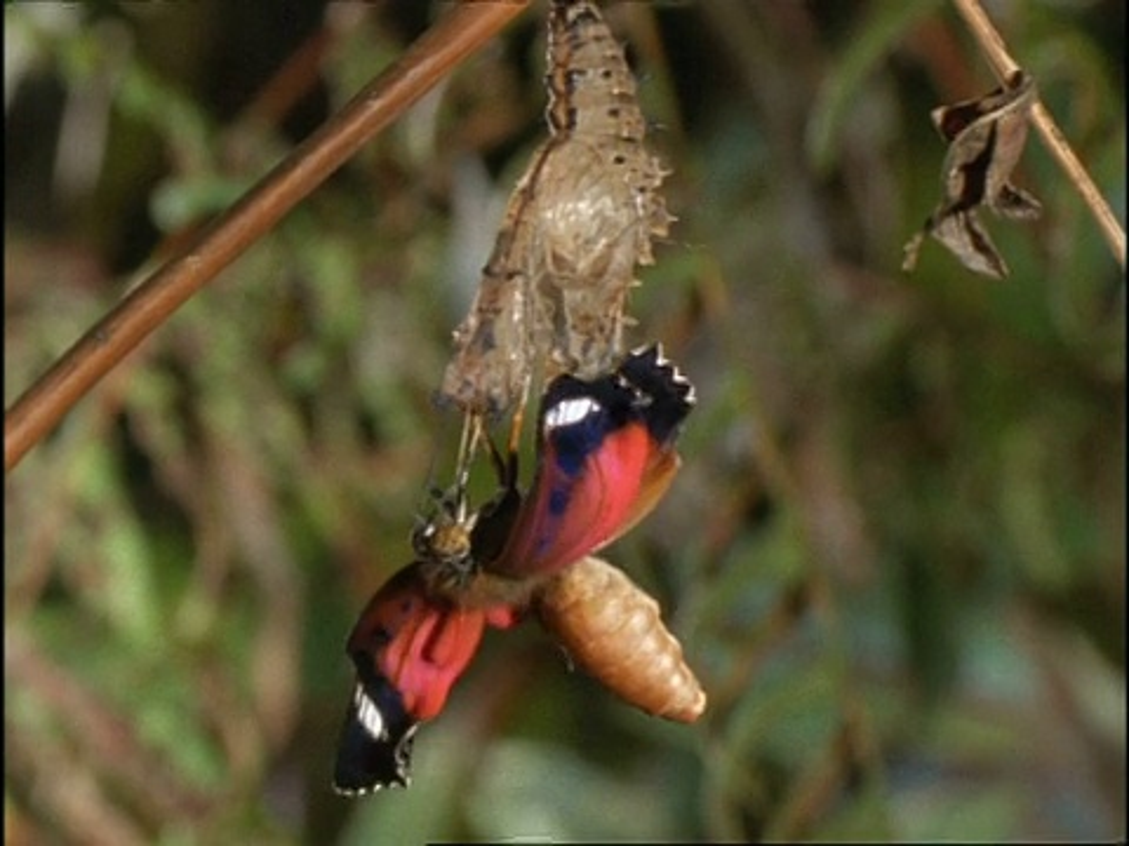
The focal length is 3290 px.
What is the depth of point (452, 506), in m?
0.220
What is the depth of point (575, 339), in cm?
21.7
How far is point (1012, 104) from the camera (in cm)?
21.2
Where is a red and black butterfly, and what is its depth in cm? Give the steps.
Pixel: (509, 553)
Opposite edges: (335, 783), (669, 365)
Size in pixels = sqrt((669 - 335)^2 + (783 - 365)^2) = 535 px
Physical size: about 3.5 cm
Depth = focal length * physical size / size in pixels = 3290 * 3.5 / 535 = 21.5 cm
